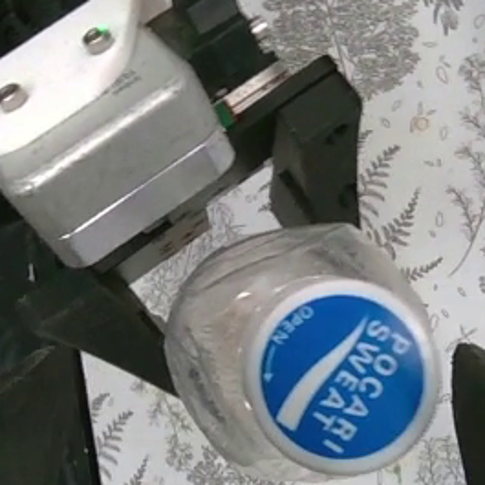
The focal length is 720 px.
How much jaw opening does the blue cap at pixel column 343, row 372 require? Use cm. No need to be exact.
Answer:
roughly 3 cm
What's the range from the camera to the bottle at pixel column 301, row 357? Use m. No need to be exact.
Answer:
It's roughly 0.11 m from the lens.
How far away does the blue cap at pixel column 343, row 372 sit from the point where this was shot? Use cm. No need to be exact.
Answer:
Estimated at 11 cm.
